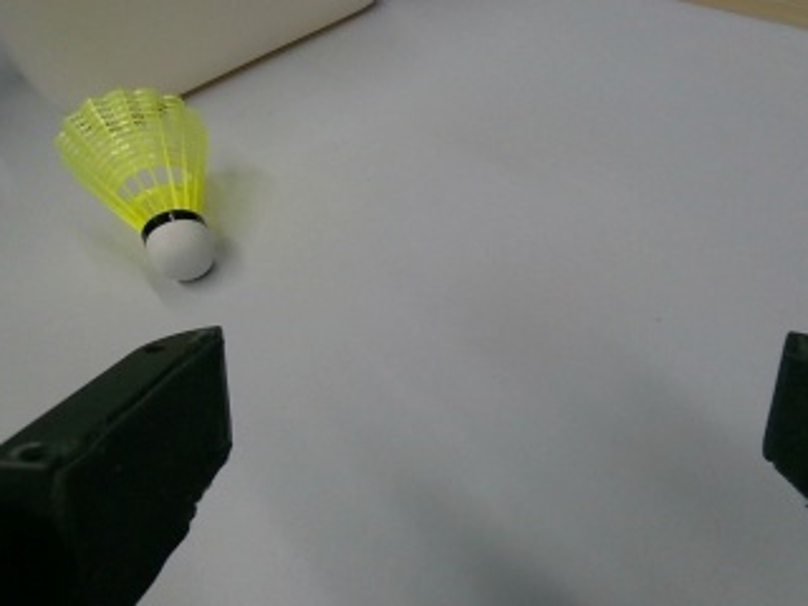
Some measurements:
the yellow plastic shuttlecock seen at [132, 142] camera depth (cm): 23.2
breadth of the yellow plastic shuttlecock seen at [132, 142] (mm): 72
